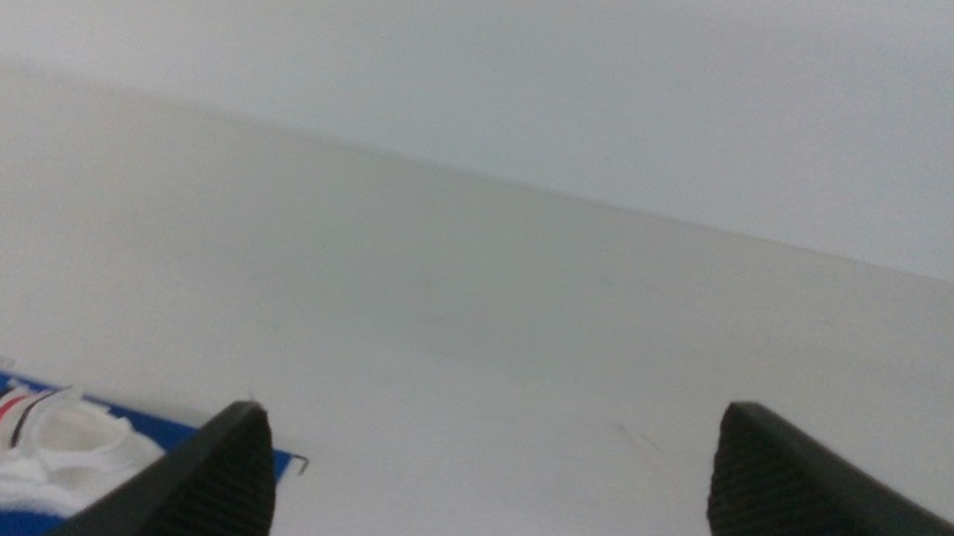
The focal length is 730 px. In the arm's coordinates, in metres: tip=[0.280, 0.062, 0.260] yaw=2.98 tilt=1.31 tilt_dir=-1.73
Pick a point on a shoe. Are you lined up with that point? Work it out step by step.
Shoe: pixel (28, 447)
Spot straight below the gripper: below the picture
Error right in the picture: about -0.210 m
Error up in the picture: about 0.155 m
Picture right, in the arm's axes = (cos(yaw), sin(yaw)) = (cos(2.98), sin(2.98)) = (-0.987, 0.161)
Picture up, in the arm's axes = (-sin(yaw), cos(yaw)) = (-0.161, -0.987)
Move = error right * picture right + error up * picture up = -0.210 * (-0.987, 0.161) + 0.155 * (-0.161, -0.987) = (0.182, -0.187) m
Target = tip + move = (0.280, 0.062) + (0.182, -0.187) = (0.462, -0.125) m
Length of the move = sqrt(0.182^2 + (-0.187)^2) = 0.261 m
Lined up (within 0.02 m)? 0.261 >= 0.02, so no
